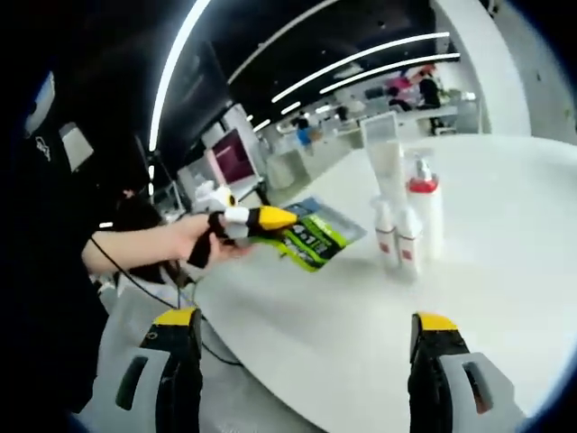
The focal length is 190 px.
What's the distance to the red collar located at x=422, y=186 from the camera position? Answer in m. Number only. 0.196
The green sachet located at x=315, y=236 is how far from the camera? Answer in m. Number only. 0.243
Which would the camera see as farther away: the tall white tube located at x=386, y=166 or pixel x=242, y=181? pixel x=242, y=181
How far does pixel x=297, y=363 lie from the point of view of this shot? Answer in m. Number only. 0.205
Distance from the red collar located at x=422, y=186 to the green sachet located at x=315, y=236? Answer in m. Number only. 0.151
